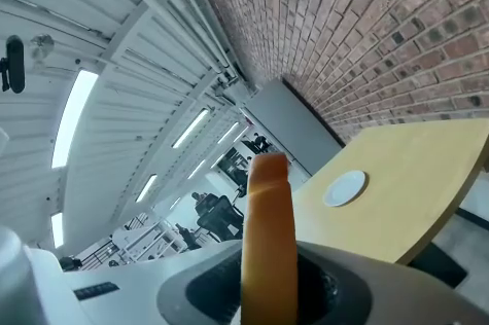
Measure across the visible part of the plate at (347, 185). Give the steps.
True size ≈ 15.8 cm
Opposite edges: (325, 204), (365, 172)
Apparent size = √((365 - 325)² + (204 - 172)²) = 51 px
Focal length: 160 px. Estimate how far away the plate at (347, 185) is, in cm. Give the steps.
Distance = focal length · true size / apparent size = 160 · 15.8 / 51 = 49.6 cm
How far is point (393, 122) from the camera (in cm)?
74.5
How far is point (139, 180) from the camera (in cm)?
347.7
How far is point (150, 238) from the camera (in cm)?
420.5
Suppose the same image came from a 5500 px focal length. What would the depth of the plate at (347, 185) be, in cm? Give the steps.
Distance = focal length · true size / apparent size = 5500 · 15.8 / 51 = 1703.9 cm
